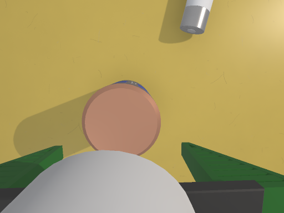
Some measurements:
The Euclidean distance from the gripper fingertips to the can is 4 centimeters.
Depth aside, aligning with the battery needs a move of 8 centimeters right and 12 centimeters up.
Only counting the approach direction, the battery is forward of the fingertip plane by 12 centimeters.
